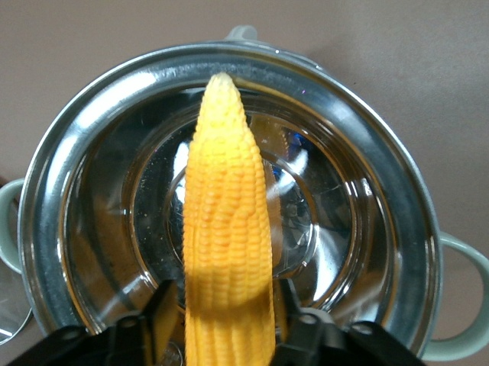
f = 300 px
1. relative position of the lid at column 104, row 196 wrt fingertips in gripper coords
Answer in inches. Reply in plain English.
Shift 3.5 inches left, 1.8 inches up and 2.0 inches forward.
